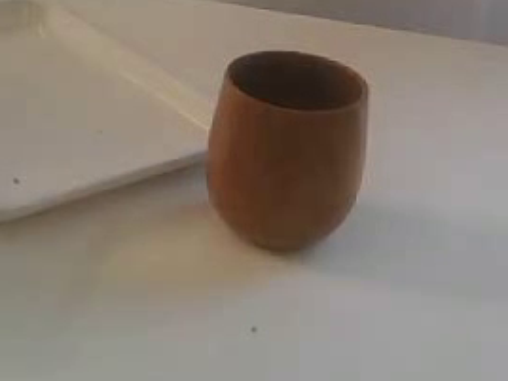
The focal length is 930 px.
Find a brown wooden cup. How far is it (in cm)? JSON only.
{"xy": [287, 135], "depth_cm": 39.8}
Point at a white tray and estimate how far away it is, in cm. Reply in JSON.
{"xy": [21, 112], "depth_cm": 53.3}
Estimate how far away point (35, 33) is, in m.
0.628
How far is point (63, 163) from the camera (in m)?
0.489
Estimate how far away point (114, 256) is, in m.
0.428
